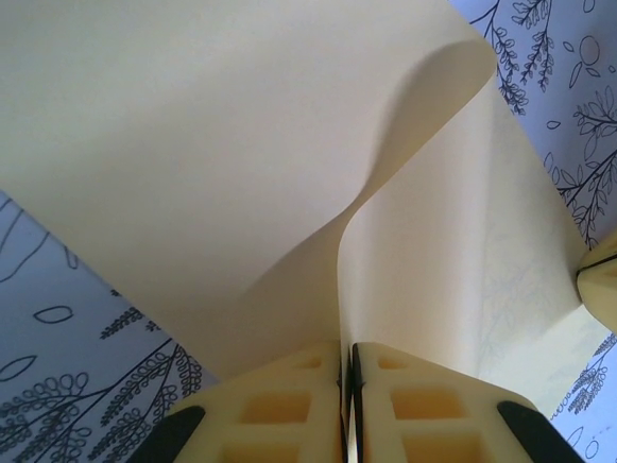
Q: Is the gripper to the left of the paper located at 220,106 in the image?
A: No.
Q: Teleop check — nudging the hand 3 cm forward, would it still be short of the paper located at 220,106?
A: No.
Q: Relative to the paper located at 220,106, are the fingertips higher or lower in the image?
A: Lower.
